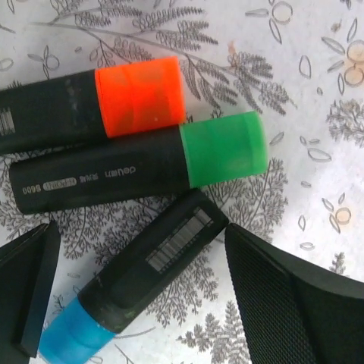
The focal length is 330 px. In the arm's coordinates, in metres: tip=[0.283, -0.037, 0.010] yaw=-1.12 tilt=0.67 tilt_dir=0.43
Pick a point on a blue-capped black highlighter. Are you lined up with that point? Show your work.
Blue-capped black highlighter: pixel (140, 269)
Spot straight below the gripper: (140, 226)
Gap right in the picture: about 0.000 m
Gap up in the picture: about -0.014 m
Picture right, in the arm's axes = (cos(yaw), sin(yaw)) = (cos(-1.12), sin(-1.12)) = (0.436, -0.900)
Picture up, in the arm's axes = (-sin(yaw), cos(yaw)) = (0.900, 0.436)
Move = gap right * picture right + gap up * picture up = 0.000 * (0.436, -0.900) + (-0.014) * (0.900, 0.436) = (-0.013, -0.006) m
Goal = tip + move = (0.283, -0.037) + (-0.013, -0.006) = (0.270, -0.043) m
Length of the move = sqrt((-0.013)^2 + (-0.006)^2) = 0.014 m
Lined up (within 0.02 m)? 0.014 < 0.02, so yes
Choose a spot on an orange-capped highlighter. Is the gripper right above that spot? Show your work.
Orange-capped highlighter: pixel (49, 110)
Spot straight below the gripper: (140, 226)
Gap right in the picture: about -0.036 m
Gap up in the picture: about 0.052 m
Picture right, in the arm's axes = (cos(yaw), sin(yaw)) = (cos(-1.12), sin(-1.12)) = (0.436, -0.900)
Picture up, in the arm's axes = (-sin(yaw), cos(yaw)) = (0.900, 0.436)
Move = gap right * picture right + gap up * picture up = -0.036 * (0.436, -0.900) + 0.052 * (0.900, 0.436) = (0.031, 0.055) m
Goal = tip + move = (0.283, -0.037) + (0.031, 0.055) = (0.314, 0.018) m
Length of the move = sqrt(0.031^2 + 0.055^2) = 0.063 m
Lined up (within 0.02 m)? 0.063 >= 0.02, so no
